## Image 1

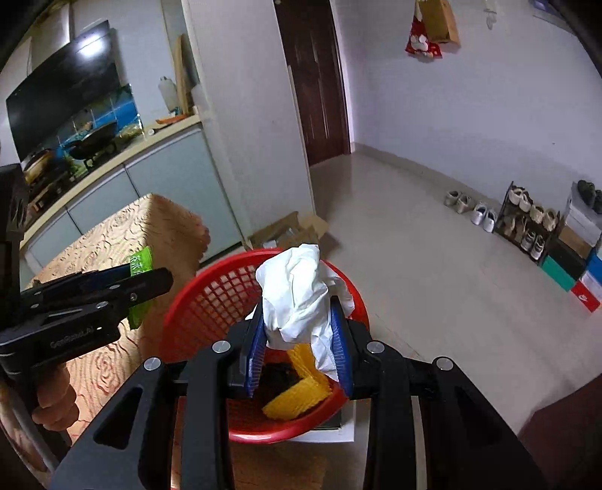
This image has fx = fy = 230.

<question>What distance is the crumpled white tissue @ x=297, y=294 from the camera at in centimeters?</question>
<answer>10.5 centimeters.</answer>
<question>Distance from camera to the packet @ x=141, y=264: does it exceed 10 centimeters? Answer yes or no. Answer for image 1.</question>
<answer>Yes.</answer>
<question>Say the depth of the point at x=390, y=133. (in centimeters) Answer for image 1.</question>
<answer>166.1 centimeters.</answer>
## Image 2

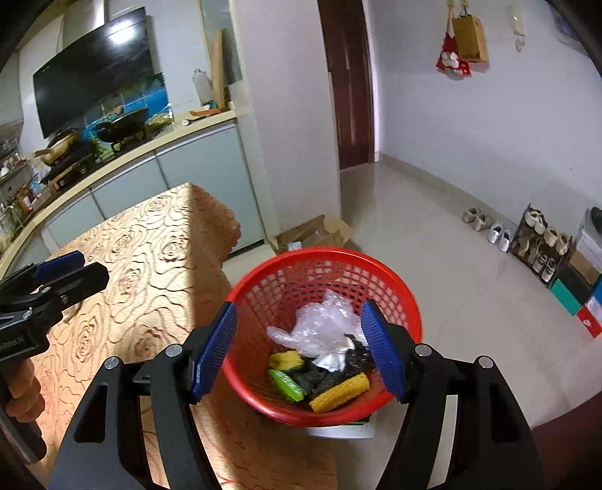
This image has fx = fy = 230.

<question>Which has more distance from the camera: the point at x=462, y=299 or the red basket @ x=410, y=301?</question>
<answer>The point at x=462, y=299.</answer>
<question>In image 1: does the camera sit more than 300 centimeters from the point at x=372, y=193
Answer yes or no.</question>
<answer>No.</answer>
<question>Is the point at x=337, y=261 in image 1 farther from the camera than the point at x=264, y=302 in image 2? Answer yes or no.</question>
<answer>Yes.</answer>
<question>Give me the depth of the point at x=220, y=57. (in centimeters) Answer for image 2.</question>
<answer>67.9 centimeters.</answer>
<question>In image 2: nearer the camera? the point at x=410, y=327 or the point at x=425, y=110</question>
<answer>The point at x=410, y=327.</answer>
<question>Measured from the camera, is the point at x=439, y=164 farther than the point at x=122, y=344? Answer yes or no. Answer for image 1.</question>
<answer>Yes.</answer>
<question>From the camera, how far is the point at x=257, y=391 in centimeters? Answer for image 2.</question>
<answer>17.9 centimeters.</answer>
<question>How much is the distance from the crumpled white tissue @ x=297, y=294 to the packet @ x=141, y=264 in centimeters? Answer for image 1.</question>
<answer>14.4 centimeters.</answer>
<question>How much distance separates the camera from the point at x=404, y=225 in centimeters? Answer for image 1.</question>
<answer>123.4 centimeters.</answer>
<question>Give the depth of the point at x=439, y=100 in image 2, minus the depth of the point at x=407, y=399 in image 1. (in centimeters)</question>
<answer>114.2 centimeters.</answer>
